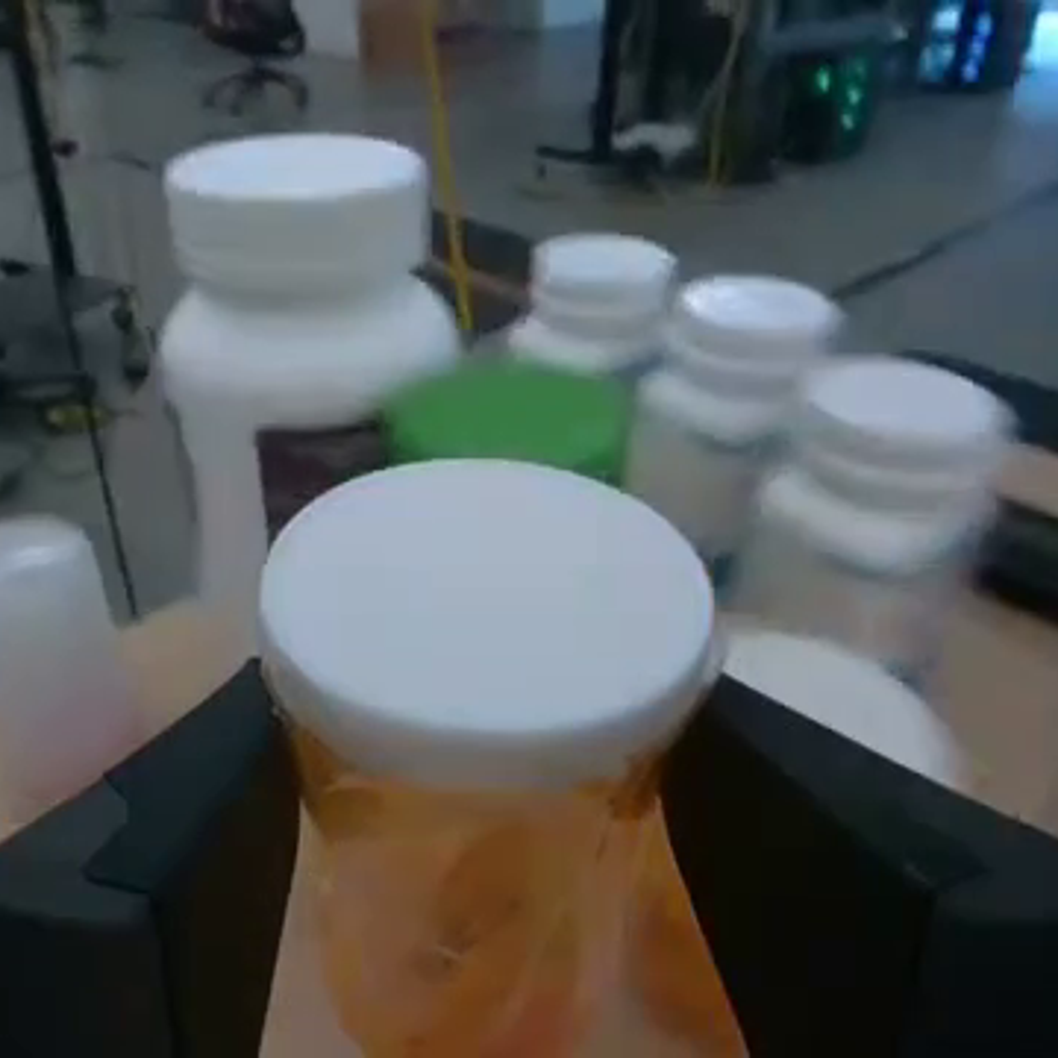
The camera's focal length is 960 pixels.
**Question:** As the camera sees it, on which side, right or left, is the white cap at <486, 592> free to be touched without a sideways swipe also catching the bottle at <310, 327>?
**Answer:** right

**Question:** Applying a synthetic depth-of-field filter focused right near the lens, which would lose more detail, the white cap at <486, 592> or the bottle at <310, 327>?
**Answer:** the bottle

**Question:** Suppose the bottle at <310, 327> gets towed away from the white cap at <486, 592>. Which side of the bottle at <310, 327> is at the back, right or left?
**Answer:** right

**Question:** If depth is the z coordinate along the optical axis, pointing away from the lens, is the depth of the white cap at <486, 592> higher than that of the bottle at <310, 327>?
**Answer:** no

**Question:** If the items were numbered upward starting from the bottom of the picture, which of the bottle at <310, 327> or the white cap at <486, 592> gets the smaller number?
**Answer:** the white cap

